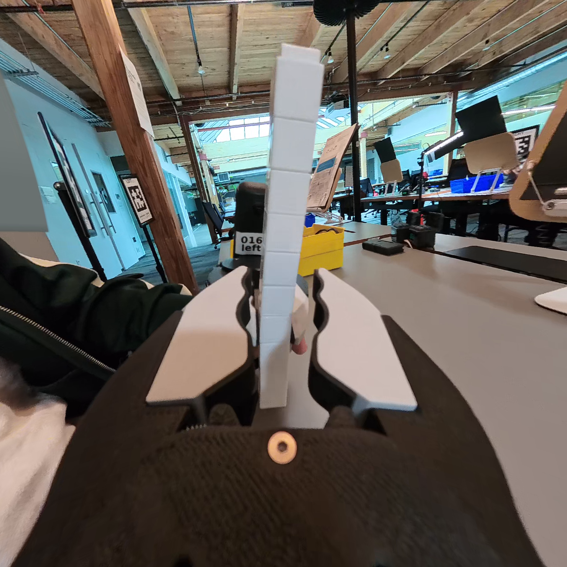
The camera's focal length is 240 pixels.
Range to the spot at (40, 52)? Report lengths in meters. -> 3.193 meters
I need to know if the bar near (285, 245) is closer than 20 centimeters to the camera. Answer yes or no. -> yes
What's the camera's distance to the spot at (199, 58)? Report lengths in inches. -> 159.1 inches
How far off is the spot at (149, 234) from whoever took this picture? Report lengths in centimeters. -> 160.0 centimeters
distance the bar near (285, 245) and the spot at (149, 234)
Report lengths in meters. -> 1.758 meters
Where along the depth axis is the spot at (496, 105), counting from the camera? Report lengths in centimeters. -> 140.7 centimeters
